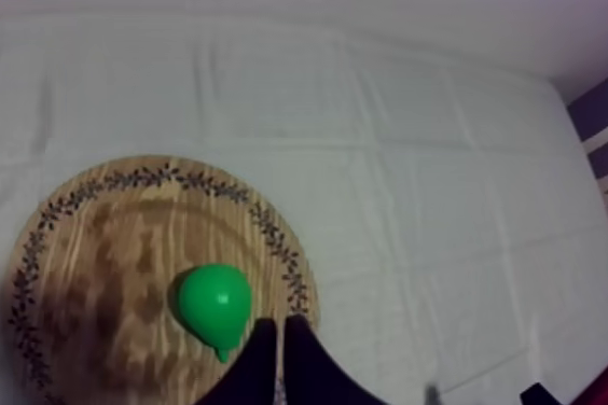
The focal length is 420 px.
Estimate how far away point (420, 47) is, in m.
0.719
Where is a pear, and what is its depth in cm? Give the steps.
Pixel: (213, 304)
Endpoints: (185, 273), (245, 329)
Size in pixels = √((245 − 185)² + (329 − 273)²) = 82 px
Real size ≈ 8.3 cm
Distance from the camera = focal length × real size ÷ size in pixels = 420 × 8.3 ÷ 82 = 42.5 cm
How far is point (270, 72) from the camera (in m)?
0.581
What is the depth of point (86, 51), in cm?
49.1
